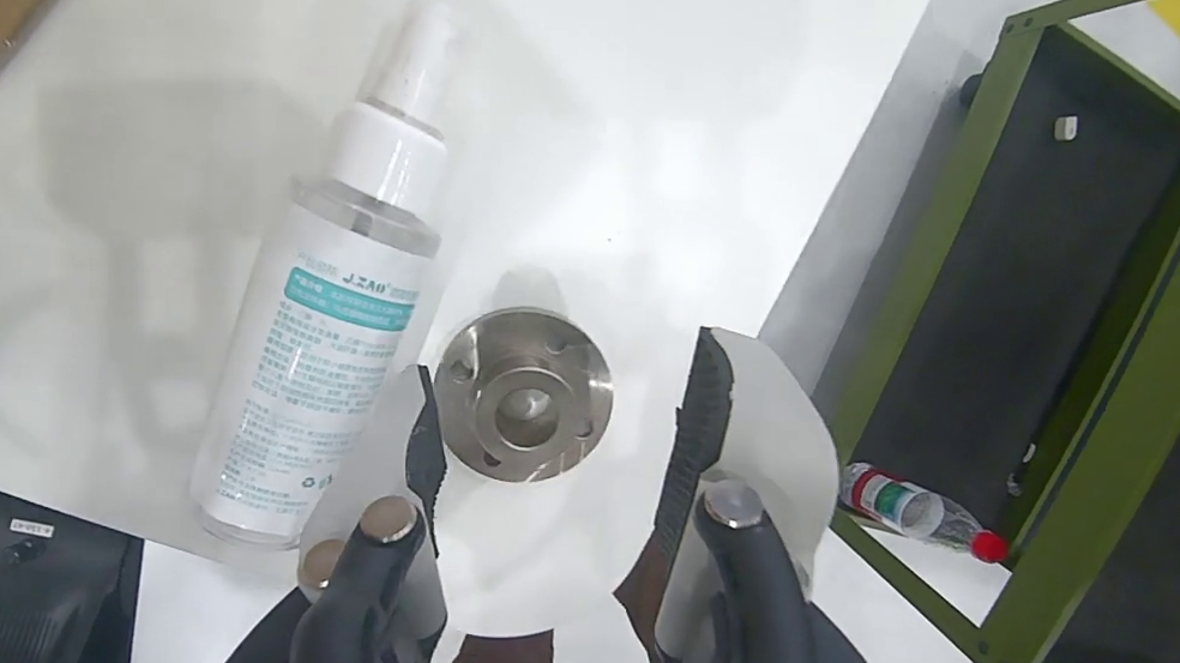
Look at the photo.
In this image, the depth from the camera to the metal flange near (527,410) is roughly 17 centimetres.
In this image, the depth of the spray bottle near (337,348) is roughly 14 centimetres.
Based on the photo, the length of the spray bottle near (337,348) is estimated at 15 centimetres.
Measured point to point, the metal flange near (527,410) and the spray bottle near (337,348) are 6 centimetres apart.
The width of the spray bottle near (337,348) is 4 centimetres.
